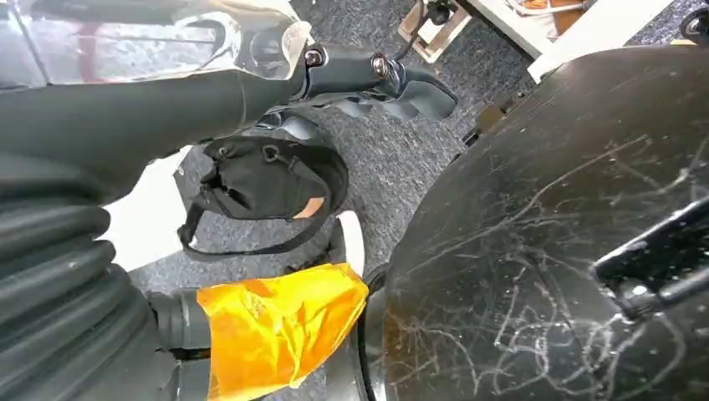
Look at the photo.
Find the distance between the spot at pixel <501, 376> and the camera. 6.6 cm
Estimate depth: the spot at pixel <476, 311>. 7.8 cm
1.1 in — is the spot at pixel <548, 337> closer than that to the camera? No
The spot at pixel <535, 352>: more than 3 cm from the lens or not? Yes
